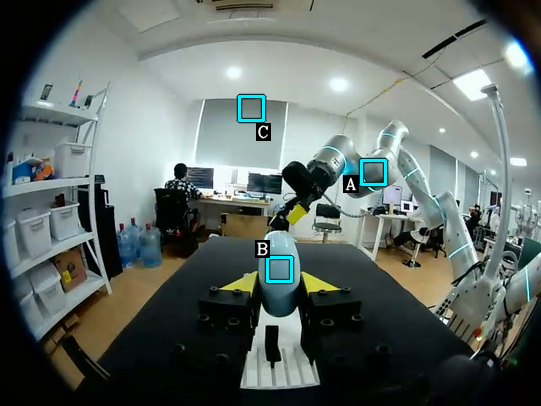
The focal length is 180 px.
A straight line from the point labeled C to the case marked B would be 3.29 meters long.
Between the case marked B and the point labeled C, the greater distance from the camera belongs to the point labeled C.
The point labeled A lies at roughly 0.43 meters from the camera.
